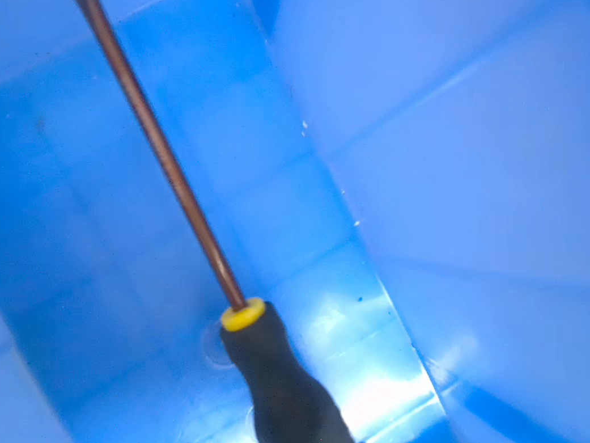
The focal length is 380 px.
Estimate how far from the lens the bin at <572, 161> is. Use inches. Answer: 2.5 inches
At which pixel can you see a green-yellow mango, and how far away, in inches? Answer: Not in frame
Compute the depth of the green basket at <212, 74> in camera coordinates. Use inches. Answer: Not in view
